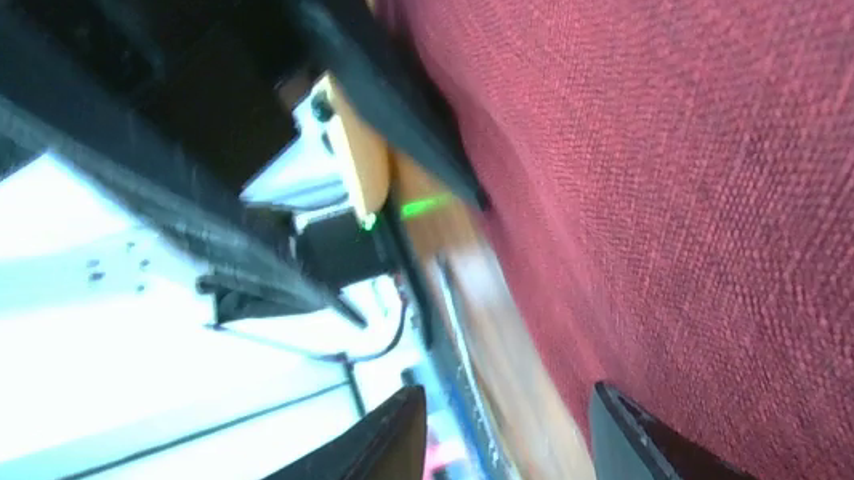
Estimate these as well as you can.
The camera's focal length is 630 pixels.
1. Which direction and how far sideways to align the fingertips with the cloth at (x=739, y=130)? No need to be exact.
Best guess: 3 centimeters right.
